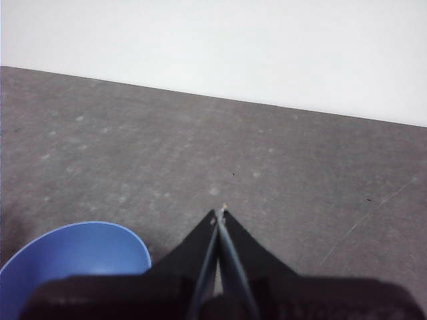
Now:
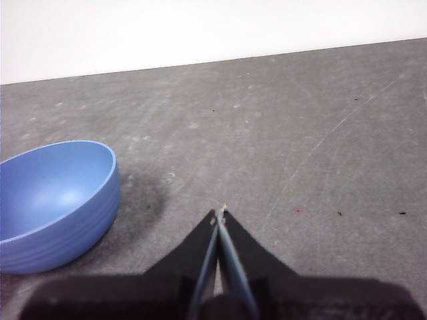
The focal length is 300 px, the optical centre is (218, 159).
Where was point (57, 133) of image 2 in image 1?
[78, 163]
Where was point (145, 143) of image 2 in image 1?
[165, 202]
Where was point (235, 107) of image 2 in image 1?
[255, 175]
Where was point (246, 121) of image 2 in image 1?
[264, 200]
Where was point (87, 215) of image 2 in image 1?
out of view
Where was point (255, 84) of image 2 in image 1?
[276, 147]
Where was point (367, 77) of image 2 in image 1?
[382, 171]
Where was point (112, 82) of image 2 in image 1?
[134, 100]
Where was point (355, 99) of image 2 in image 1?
[368, 200]
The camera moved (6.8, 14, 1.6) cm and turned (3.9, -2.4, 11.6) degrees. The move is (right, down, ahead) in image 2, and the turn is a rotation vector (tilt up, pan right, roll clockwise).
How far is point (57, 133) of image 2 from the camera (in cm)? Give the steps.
In image 1: (78, 163)
Lens distortion: small
Without the rotation = (78, 163) rotated by (-3.9, 2.4, -11.6) degrees = (98, 210)
Parallax in y = 210 - 133 = 77 px
Pixels from centre = 210 - 159 = 51 px
Depth = (focal length × move down - pixels from centre × move ahead) / parallax = (300 × 14 - 51 × 1.6) / 77 = (4200 - 81.6) / 77 = 4118.4 / 77 = 53.5 cm
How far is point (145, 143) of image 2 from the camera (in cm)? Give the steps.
In image 1: (165, 202)
Lens distortion: small
Without the rotation = (165, 202) rotated by (-3.9, 2.4, -11.6) degrees = (189, 231)
Parallax in y = 231 - 143 = 88 px
Pixels from centre = 231 - 159 = 72 px
Depth = (focal length × move down - pixels from centre × move ahead) / parallax = (300 × 14 - 72 × 1.6) / 88 = (4200 - 115.2) / 88 = 4084.8 / 88 = 46.4 cm
